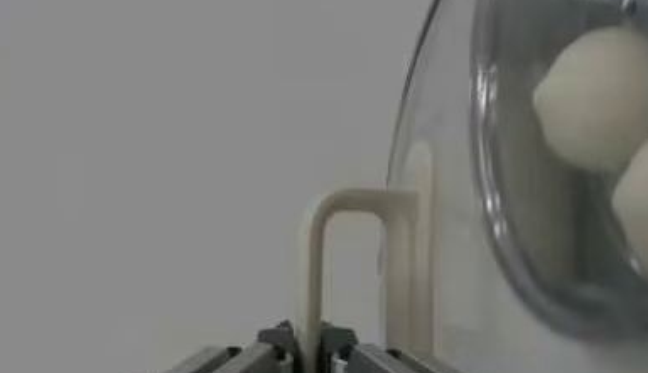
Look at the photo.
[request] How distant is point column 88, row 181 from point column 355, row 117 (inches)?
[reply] About 10.5 inches, straight-line.
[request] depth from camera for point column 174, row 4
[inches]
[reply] Its depth is about 21.2 inches.
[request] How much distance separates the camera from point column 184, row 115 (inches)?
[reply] The depth is 21.1 inches.
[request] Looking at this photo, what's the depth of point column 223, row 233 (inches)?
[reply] It's roughly 21.0 inches from the lens.
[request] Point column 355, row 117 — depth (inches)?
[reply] The camera is 21.4 inches from point column 355, row 117.
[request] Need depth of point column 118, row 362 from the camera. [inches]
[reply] Maybe 20.5 inches.
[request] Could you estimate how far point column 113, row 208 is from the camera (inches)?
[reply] About 20.8 inches from the camera.
